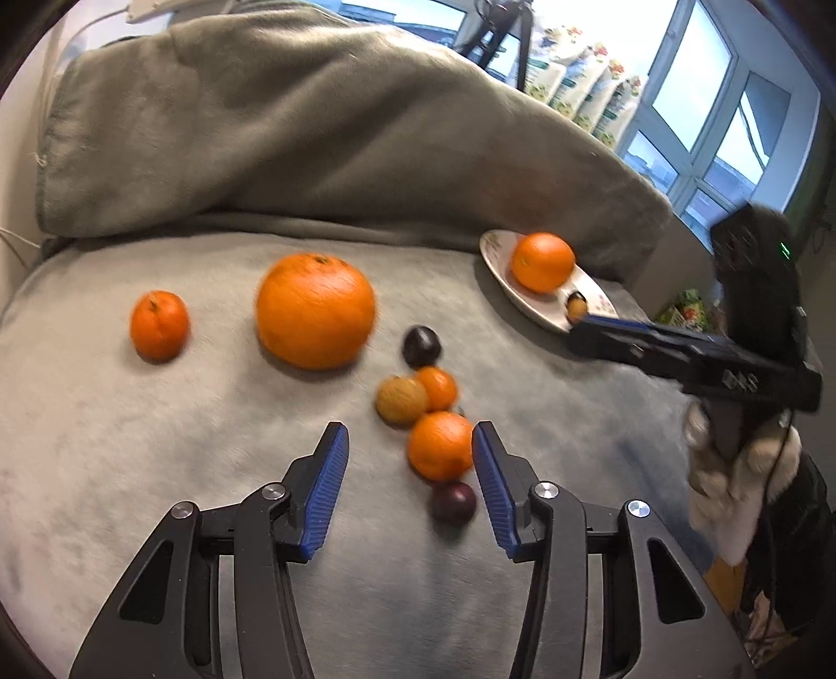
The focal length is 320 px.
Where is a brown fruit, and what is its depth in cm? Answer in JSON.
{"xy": [401, 400], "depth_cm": 16.9}
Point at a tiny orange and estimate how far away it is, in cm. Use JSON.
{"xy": [437, 388], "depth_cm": 18.6}
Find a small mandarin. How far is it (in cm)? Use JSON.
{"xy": [160, 325], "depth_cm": 14.0}
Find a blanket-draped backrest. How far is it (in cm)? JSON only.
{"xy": [313, 131], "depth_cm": 19.9}
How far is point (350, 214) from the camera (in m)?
0.28
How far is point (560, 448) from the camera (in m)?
0.20
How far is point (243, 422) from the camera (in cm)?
14.8
